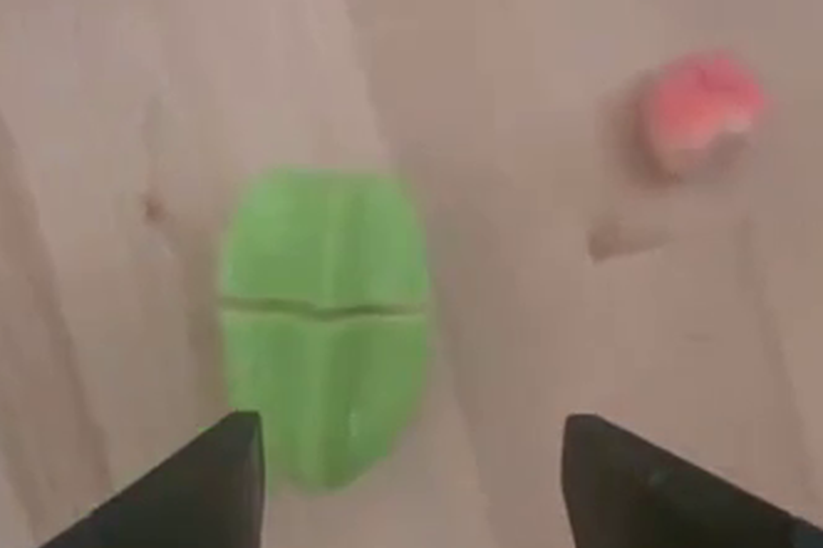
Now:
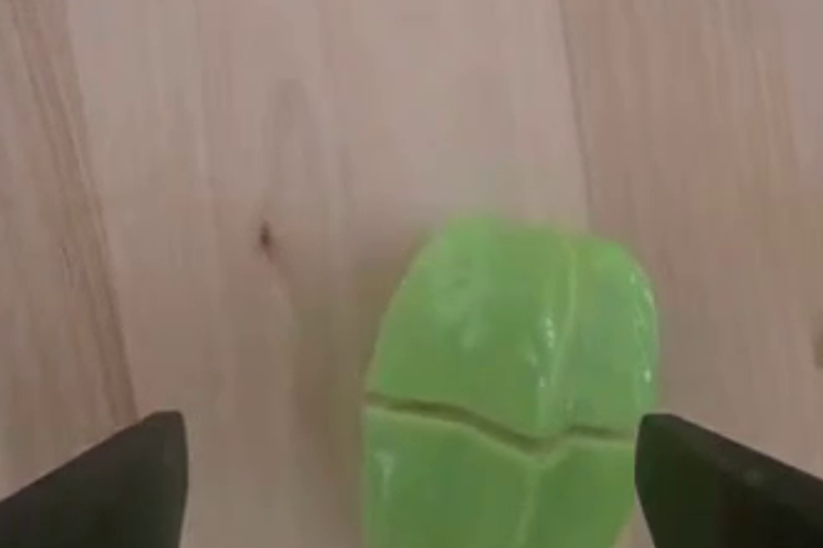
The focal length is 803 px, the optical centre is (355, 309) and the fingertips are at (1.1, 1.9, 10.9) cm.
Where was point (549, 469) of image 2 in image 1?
[347, 335]
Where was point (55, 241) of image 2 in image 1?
[0, 232]
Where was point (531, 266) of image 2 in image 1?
[319, 199]
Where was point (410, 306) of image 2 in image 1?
[245, 237]
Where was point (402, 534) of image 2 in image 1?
[259, 400]
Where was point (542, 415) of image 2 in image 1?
[337, 299]
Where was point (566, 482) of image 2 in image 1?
[365, 346]
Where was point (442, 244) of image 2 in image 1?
[259, 192]
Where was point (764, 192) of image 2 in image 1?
[527, 131]
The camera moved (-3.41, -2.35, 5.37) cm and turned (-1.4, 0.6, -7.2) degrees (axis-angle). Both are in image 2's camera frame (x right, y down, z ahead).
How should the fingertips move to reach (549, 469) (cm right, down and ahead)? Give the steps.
In image 1: (347, 335)
Lens distortion: small
Corrected for the turn = (347, 335) rotated by (1.4, -0.6, 7.2) degrees = (337, 314)
Shift in x = 337 - 549 = -212 px
Pixels from centre = 337 - 355 = -18 px
Depth = (focal length * move right - pixels from centre * move ahead) / shift = (803 * (-3.41) - (-18) * 5.37) / (-212) = (-2738.23 - (-96.66)) / (-212) = -2641.57 / (-212) = 12.5 cm
Right of the camera = (x - centre x) * depth / focal length = (549 - 355) * 12.5 / 803 = 3.0 cm
Down from the camera = (y - centre y) * depth / focal length = (469 - 309) * 12.5 / 803 = 2.5 cm
From the fingertips = (right, down, depth) - fingertips = (3.0, 2.5, 12.5) - (1.1, 1.9, 10.9) = (1.9, 0.6, 1.6) cm
Between the fingers? maybe
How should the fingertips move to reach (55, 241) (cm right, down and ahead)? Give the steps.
In image 1: (0, 232)
Lens distortion: small
Corrected for the turn = (0, 232) rotated by (1.4, -0.6, 7.2) degrees = (3, 167)
Shift in y = 167 - 241 = -74 px
Pixels from centre = 167 - 309 = -142 px
Depth = (focal length * move down - pixels from centre * move ahead) / shift = (803 * (-2.35) - (-142) * 5.37) / (-74) = (-1887.05 - (-762.54)) / (-74) = -1124.51 / (-74) = 15.2 cm
Right of the camera = (x - centre x) * depth / focal length = (55 - 355) * 15.2 / 803 = -5.7 cm
Down from the camera = (y - centre y) * depth / focal length = (241 - 309) * 15.2 / 803 = -1.3 cm
From the fingertips = (right, down, depth) - fingertips = (-5.7, -1.3, 15.2) - (1.1, 1.9, 10.9) = (-6.8, -3.2, 4.3) cm
Between the fingers? no
